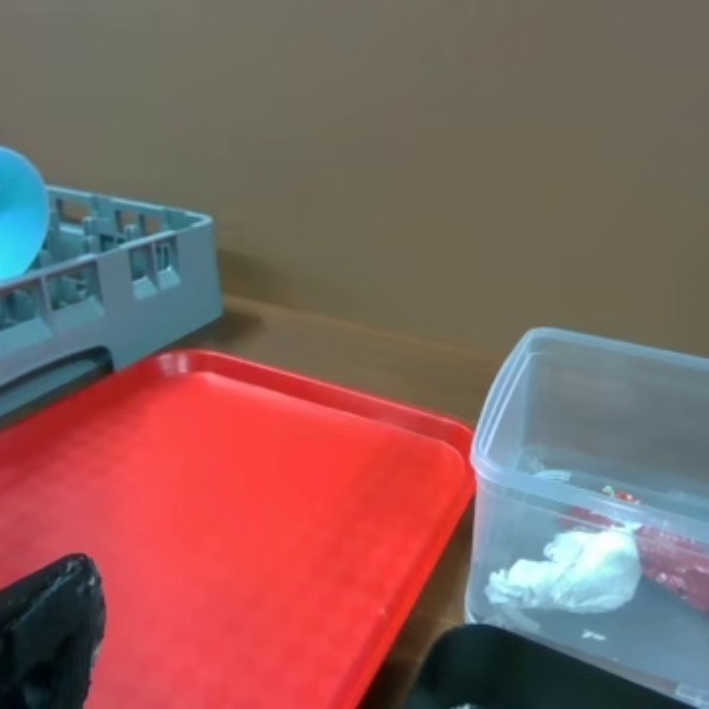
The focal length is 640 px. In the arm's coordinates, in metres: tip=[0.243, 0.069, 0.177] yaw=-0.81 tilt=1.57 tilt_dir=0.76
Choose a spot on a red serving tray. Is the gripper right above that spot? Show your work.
Red serving tray: pixel (255, 491)
Where the gripper would land: below the image
Gap right in the image ≈ -0.081 m
Gap up in the image ≈ 0.257 m
Image right, in the arm's axes = (cos(yaw), sin(yaw)) = (cos(-0.81), sin(-0.81)) = (0.689, -0.724)
Image up, in the arm's axes = (-sin(yaw), cos(yaw)) = (0.724, 0.689)
Move = gap right × image right + gap up × image up = -0.081 × (0.689, -0.724) + 0.257 × (0.724, 0.689) = (0.130, 0.236) m
Goal = tip + move = (0.243, 0.069) + (0.130, 0.236) = (0.373, 0.305) m
Length of the move = √(0.130² + 0.236²) = 0.269 m
Lined up (within 0.02 m)? 0.269 ≥ 0.02, so no
